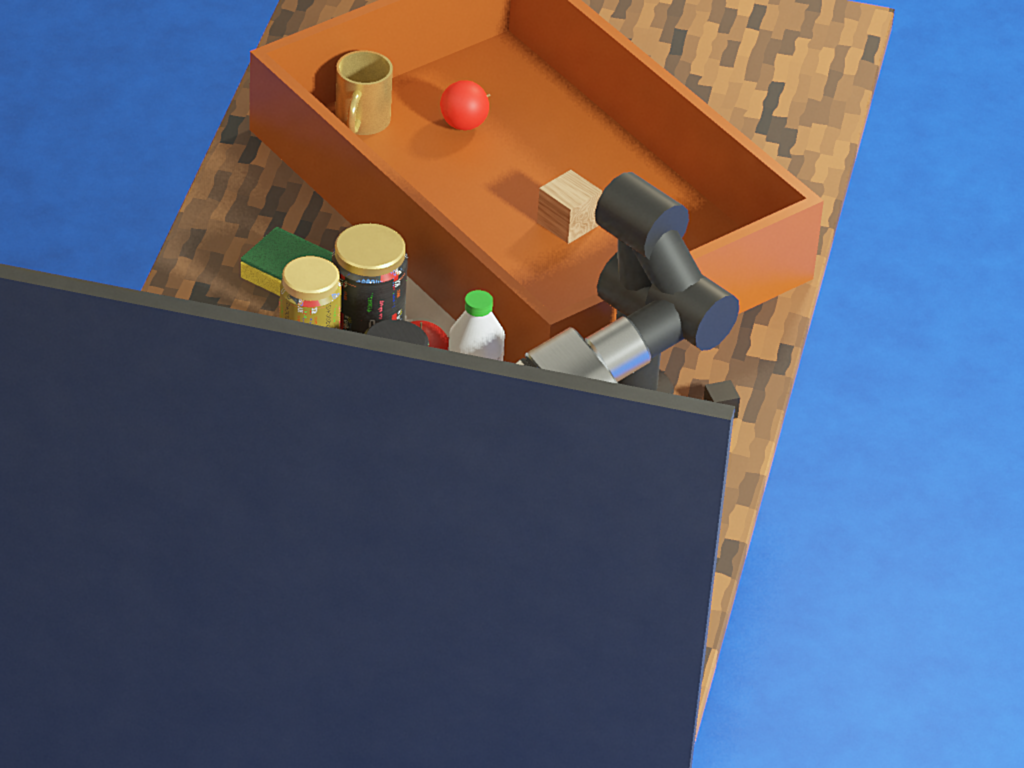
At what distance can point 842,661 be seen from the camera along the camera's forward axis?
5.114m

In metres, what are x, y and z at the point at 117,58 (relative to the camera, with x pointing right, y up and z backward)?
(-0.594, 0.490, -5.980)

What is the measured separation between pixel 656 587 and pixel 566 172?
38.43 inches

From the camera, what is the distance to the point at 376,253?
4507mm

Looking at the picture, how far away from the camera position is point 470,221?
474.9 cm

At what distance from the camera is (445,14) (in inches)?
194.61

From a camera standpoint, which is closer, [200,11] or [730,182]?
[730,182]

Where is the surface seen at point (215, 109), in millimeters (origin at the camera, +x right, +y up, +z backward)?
(-440, 408, -5900)

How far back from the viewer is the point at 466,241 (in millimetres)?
4538

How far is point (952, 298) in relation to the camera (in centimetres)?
566.3

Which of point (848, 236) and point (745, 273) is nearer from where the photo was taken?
point (745, 273)

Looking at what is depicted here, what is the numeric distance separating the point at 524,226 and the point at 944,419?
3.141ft

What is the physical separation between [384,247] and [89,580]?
0.644 m

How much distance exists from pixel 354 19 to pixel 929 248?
1226 mm

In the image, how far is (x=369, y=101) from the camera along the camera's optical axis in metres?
4.828

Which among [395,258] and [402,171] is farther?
[402,171]

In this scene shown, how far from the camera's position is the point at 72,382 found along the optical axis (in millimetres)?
3884
